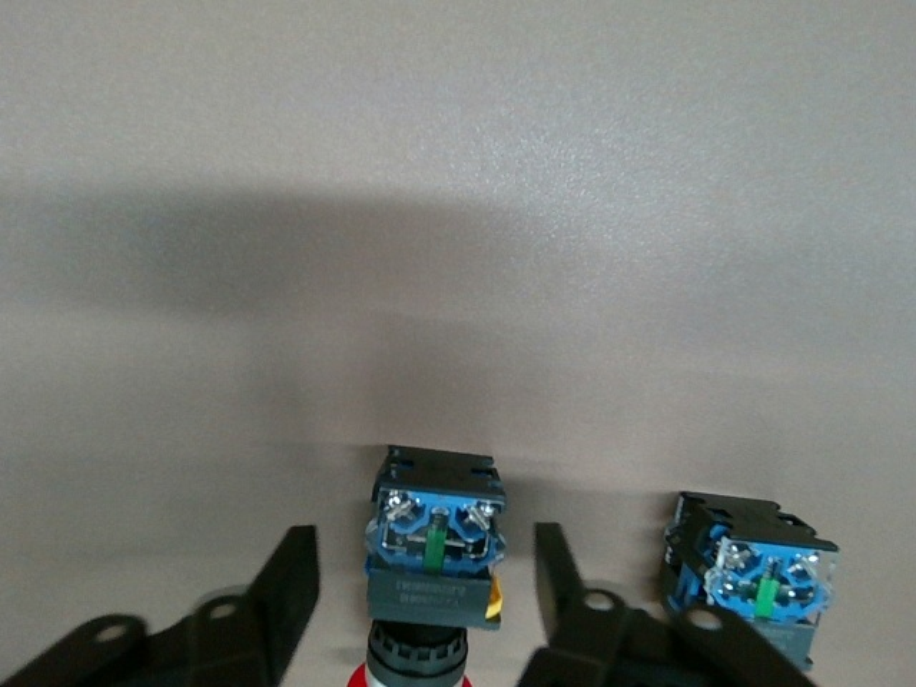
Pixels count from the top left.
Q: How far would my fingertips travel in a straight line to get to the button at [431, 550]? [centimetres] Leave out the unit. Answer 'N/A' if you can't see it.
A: 2.5
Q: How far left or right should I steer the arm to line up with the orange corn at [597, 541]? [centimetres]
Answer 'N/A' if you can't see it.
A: N/A
